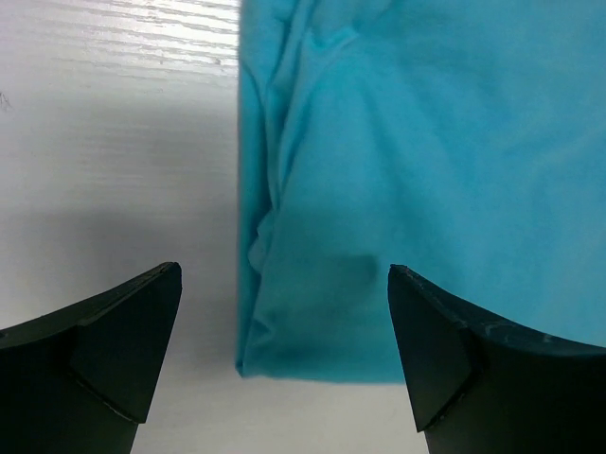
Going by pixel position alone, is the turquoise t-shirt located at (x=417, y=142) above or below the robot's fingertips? above
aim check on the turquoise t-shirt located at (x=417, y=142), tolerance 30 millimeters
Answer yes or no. no
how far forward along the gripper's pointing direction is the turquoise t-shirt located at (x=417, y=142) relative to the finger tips 5.9 centimeters
